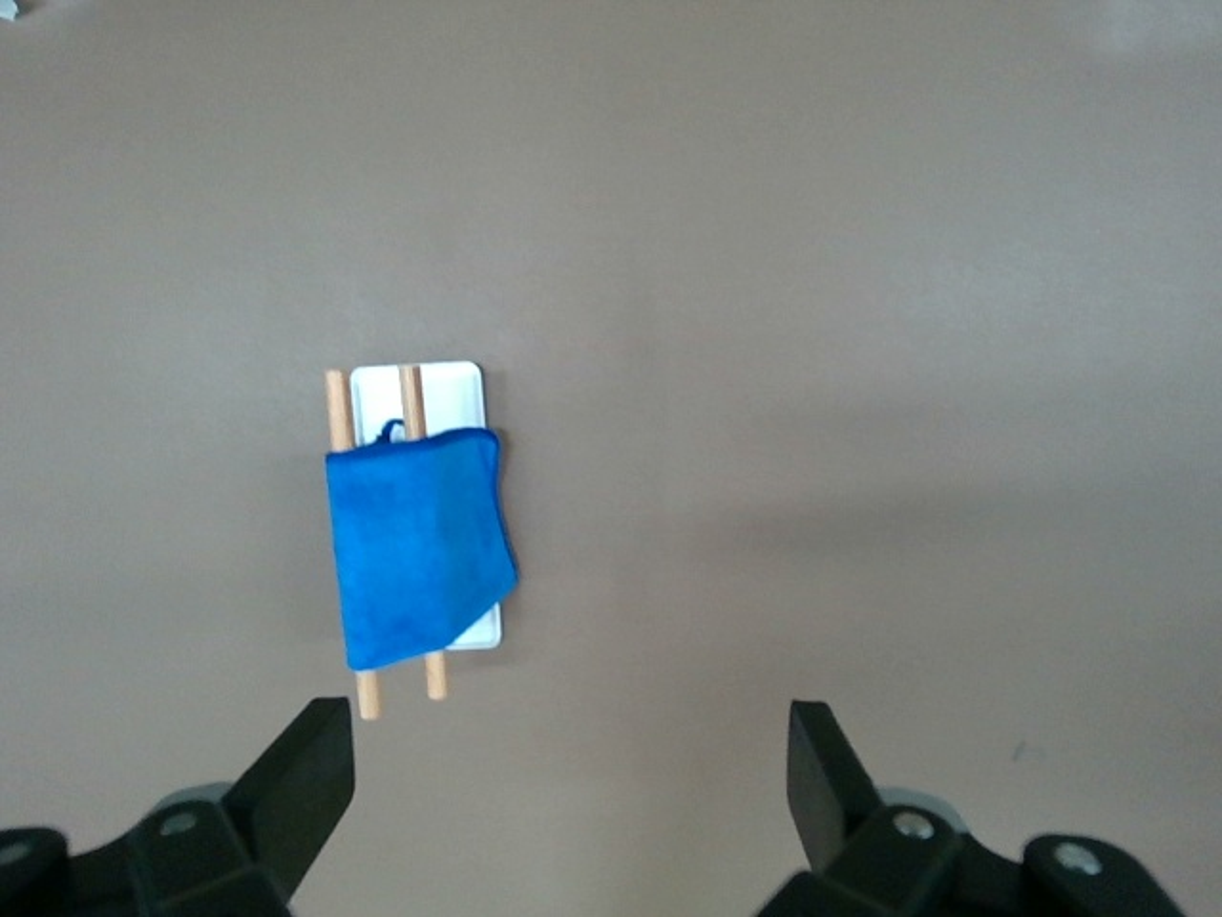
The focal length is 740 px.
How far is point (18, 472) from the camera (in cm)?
62.1
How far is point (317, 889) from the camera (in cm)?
66.5
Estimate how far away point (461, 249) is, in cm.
59.9
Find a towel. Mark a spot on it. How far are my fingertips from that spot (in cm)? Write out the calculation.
Where the fingertips would meet: pixel (570, 746), depth ≈ 16.4 cm
Towel: pixel (417, 526), depth ≈ 50.7 cm
Ahead = object depth - fingertip depth = 50.7 - 16.4 = 34.3 cm
Right of the fingertips ≈ -12.6 cm
Down from the fingertips ≈ -2.1 cm
Distance = √(ahead² + right² + down²) = √(34.3² + (-12.6)² + (-2.1)²) = 36.6 cm
